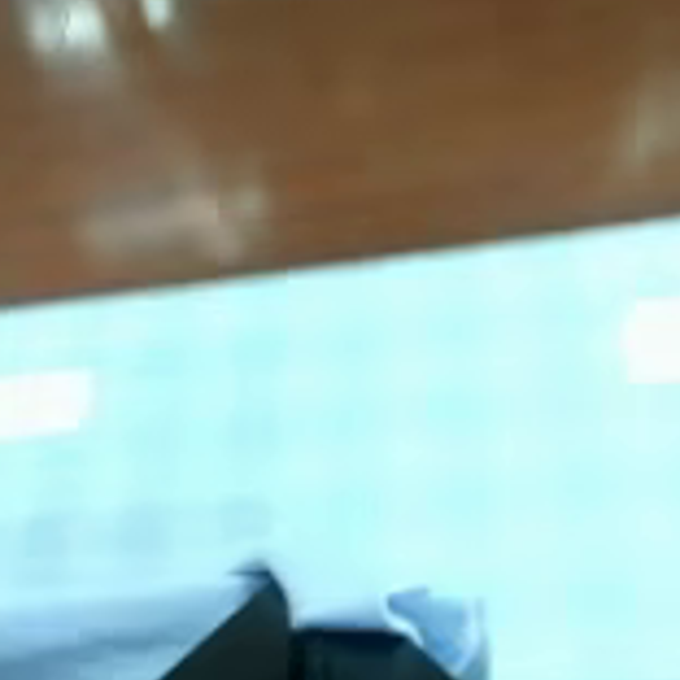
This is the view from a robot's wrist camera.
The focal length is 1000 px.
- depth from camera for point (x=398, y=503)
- About 68.7 cm.
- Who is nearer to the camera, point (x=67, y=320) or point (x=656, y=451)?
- Looks like point (x=656, y=451).
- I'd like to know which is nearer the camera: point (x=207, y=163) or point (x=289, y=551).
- Point (x=289, y=551) sits closer.
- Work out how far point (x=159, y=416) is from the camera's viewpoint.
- Approximately 77.3 cm.
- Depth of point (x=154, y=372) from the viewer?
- The camera is 79.8 cm from point (x=154, y=372).
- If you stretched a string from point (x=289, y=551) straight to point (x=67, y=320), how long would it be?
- 30.2 cm
